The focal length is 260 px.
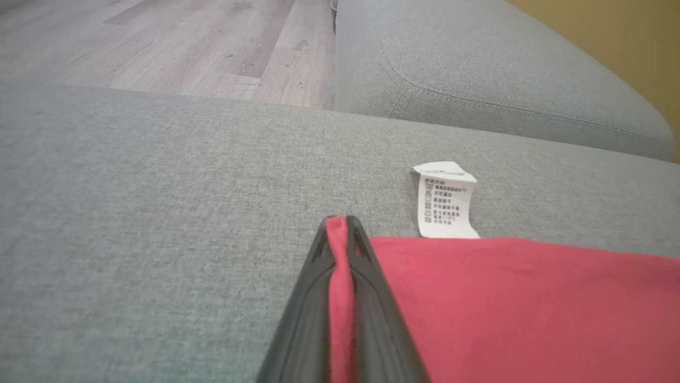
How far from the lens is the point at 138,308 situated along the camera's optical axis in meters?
0.077

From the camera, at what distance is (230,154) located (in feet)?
0.431

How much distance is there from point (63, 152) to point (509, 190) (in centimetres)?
22.8

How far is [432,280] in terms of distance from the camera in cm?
9.4

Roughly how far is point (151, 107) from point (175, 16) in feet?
4.681

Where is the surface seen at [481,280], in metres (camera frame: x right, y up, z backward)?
(0.052, -0.029, -0.095)

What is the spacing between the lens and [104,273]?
8.2cm

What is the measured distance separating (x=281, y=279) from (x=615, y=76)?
713 mm

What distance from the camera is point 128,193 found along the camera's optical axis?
105 millimetres

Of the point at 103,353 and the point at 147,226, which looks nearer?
the point at 103,353

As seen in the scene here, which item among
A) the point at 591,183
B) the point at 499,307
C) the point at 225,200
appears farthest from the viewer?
the point at 591,183

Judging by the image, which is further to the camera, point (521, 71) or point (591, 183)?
point (521, 71)

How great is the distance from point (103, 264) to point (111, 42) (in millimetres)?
1283

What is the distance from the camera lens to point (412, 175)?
14.3 cm

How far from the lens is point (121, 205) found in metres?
0.101

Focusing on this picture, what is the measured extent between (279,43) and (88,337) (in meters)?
1.307

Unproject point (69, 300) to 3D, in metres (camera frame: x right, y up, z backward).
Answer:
(-0.083, -0.030, -0.075)

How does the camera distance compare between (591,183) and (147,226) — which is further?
(591,183)

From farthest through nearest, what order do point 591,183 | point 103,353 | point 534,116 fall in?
1. point 534,116
2. point 591,183
3. point 103,353

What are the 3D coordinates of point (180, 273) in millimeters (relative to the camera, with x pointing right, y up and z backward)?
(-53, -23, -86)

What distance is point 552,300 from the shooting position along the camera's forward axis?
0.092 m

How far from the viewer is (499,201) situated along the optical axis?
137 millimetres
